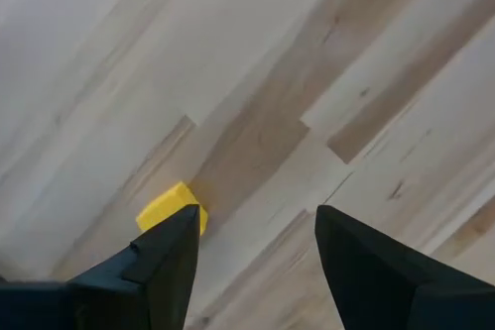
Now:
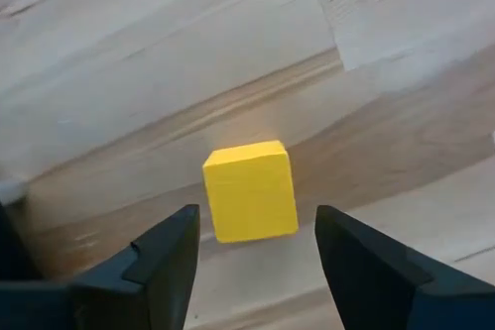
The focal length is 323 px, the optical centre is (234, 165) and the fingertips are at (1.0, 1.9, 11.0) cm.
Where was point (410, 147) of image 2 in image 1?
[257, 149]
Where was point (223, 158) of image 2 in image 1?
[151, 207]
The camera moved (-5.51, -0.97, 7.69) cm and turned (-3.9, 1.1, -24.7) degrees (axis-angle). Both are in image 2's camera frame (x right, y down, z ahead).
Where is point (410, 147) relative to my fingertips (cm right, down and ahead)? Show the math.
In image 1: (257, 149)
Lens distortion: small
Corrected for the turn = (257, 149) rotated by (3.9, -1.1, 24.7) degrees = (260, 137)
Disparity in x = 260 - 410 = -150 px
Pixels from centre = 260 - 234 = 26 px
Depth = (focal length × move right - pixels from centre × move ahead) / disparity = (323 × (-5.51) - 26 × 7.69) / (-150) = (-1779.73 - 199.94) / (-150) = -1979.67 / (-150) = 13.2 cm
Right of the camera = (x - centre x) × depth / focal length = (410 - 234) × 13.2 / 323 = 7.2 cm
Down from the camera = (y - centre y) × depth / focal length = (147 - 165) × 13.2 / 323 = -0.7 cm
From the fingertips = (right, down, depth) - fingertips = (7.2, -0.7, 13.2) - (1.0, 1.9, 11.0) = (6.2, -2.6, 2.2) cm
Between the fingers? no
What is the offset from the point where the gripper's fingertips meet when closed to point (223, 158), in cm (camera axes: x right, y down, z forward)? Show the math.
In image 1: (151, 207)
Lens distortion: small
Corrected for the turn = (151, 207) rotated by (3.9, -1.1, 24.7) degrees = (139, 146)
Disparity in x = 139 - 223 = -84 px
Pixels from centre = 139 - 234 = -95 px
Depth = (focal length × move right - pixels from centre × move ahead) / disparity = (323 × (-5.51) - (-95) × 7.69) / (-84) = (-1779.73 - (-730.55)) / (-84) = -1049.18 / (-84) = 12.5 cm
Right of the camera = (x - centre x) × depth / focal length = (223 - 234) × 12.5 / 323 = -0.4 cm
Down from the camera = (y - centre y) × depth / focal length = (158 - 165) × 12.5 / 323 = -0.3 cm
From the fingertips = (right, down, depth) - fingertips = (-0.4, -0.3, 12.5) - (1.0, 1.9, 11.0) = (-1.4, -2.2, 1.5) cm
Between the fingers? no
